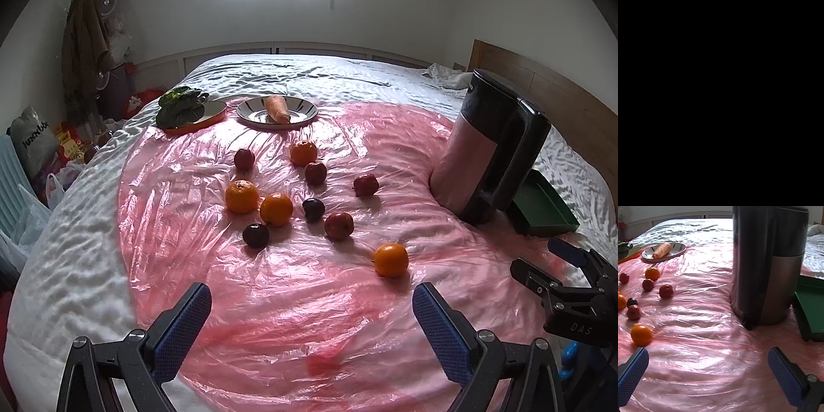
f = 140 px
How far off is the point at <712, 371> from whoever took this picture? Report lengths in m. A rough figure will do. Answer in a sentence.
The camera sees the point at <712, 371> at a depth of 0.17 m.
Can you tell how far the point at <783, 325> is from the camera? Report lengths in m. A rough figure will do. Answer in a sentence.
The point at <783, 325> sits 0.27 m from the camera.
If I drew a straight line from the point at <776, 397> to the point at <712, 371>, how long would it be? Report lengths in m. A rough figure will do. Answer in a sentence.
The Euclidean distance from the point at <776, 397> to the point at <712, 371> measures 0.09 m.
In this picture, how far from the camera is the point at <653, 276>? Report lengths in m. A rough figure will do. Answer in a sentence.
The z-distance from the camera to the point at <653, 276> is 0.36 m.
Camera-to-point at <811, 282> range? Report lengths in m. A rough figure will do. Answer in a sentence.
In camera coordinates, the point at <811, 282> has a depth of 0.37 m.
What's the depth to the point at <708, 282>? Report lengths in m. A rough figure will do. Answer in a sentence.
The point at <708, 282> appears at a camera distance of 0.35 m.
